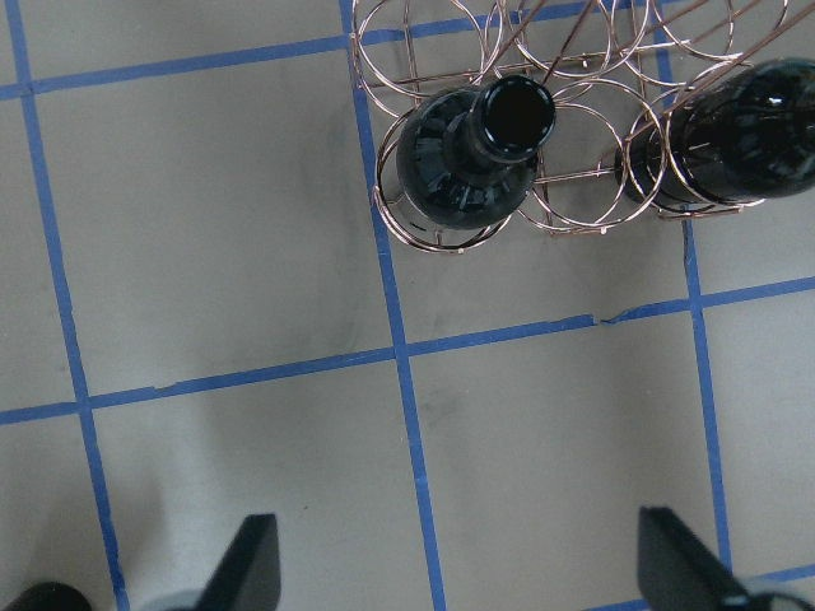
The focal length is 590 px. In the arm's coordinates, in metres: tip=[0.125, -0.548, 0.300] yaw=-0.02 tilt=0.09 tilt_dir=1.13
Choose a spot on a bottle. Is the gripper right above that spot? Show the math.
Bottle: at (499, 124)
Where the gripper would land: (412, 378)
Offset right in the picture ≈ 0.022 m
Offset up in the picture ≈ 0.119 m
Picture right, in the arm's axes = (cos(yaw), sin(yaw)) = (cos(-0.02), sin(-0.02)) = (1.000, -0.020)
Picture up, in the arm's axes = (-sin(yaw), cos(yaw)) = (0.020, 1.000)
Move = offset right · picture right + offset up · picture up = 0.022 · (1.000, -0.020) + 0.119 · (0.020, 1.000) = (0.024, 0.119) m
Target = tip + move = (0.125, -0.548) + (0.024, 0.119) = (0.149, -0.429) m
Length of the move = √(0.024² + 0.119²) = 0.121 m
Lined up (within 0.02 m)? 0.121 ≥ 0.02, so no
